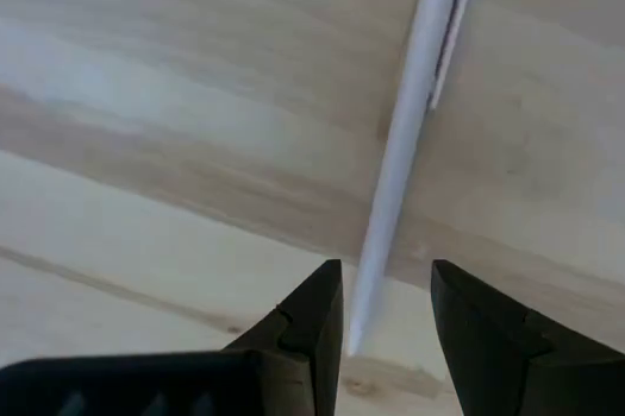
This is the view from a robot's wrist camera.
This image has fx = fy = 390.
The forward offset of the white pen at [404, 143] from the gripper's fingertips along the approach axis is 3.0 centimetres.
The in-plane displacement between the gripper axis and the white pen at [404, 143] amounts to 0.7 centimetres right and 3.1 centimetres up.
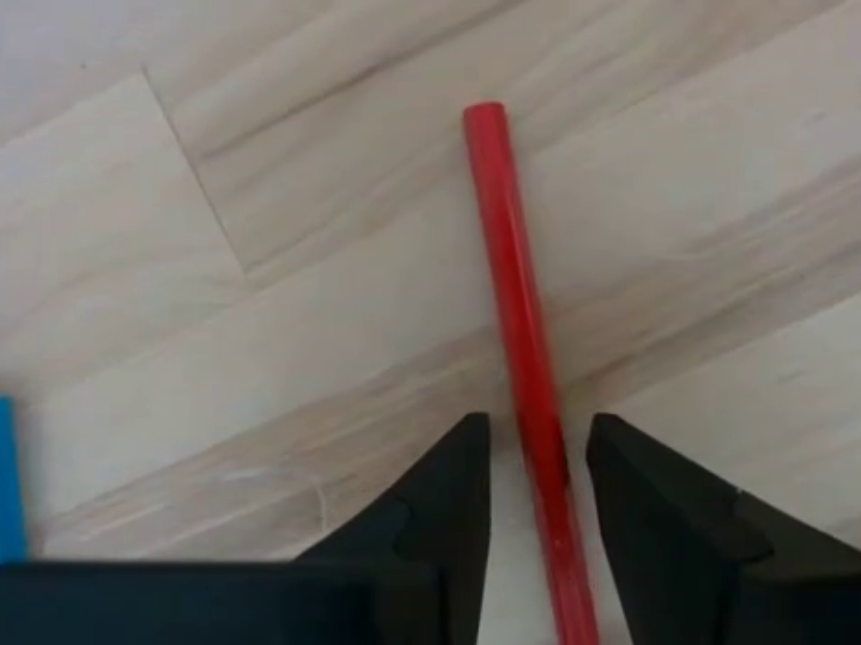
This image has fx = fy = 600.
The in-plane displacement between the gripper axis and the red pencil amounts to 0.4 centimetres left and 1.5 centimetres up.
